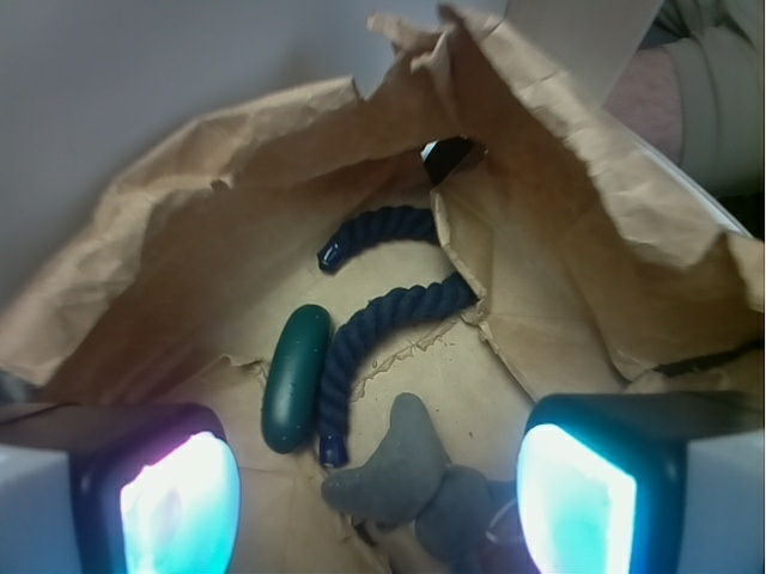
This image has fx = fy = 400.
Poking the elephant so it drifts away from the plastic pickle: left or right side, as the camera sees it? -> left
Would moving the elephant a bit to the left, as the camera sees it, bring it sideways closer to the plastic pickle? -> yes
